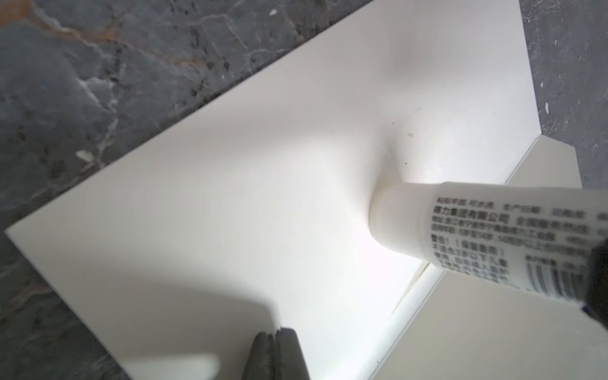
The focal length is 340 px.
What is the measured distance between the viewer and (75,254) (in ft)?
0.223

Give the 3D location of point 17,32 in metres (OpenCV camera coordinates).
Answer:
(-0.055, -0.028, 0.058)

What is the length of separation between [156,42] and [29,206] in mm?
42

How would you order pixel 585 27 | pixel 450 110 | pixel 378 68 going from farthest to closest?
1. pixel 585 27
2. pixel 450 110
3. pixel 378 68

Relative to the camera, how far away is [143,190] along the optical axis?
7.5 centimetres

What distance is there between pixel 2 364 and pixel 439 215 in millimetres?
107

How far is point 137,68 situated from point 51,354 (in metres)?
0.060

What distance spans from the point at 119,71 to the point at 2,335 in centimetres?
5.5

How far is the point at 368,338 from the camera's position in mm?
127

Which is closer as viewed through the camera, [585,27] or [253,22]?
[253,22]

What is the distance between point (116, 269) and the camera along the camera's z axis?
73 millimetres

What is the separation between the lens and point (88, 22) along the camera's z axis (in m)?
0.064

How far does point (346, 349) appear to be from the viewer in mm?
120

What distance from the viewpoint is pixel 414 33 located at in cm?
12.7

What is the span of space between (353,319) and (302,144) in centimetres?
6.1

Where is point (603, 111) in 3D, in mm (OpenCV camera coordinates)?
(228, -58, 275)

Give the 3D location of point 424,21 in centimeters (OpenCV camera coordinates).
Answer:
(4.6, -6.2, 13.0)

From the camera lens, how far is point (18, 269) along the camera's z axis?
63 millimetres

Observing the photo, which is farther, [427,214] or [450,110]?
[450,110]

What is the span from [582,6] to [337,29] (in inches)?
8.91

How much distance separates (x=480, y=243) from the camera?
91 mm

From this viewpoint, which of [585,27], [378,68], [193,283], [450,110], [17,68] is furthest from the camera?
[585,27]
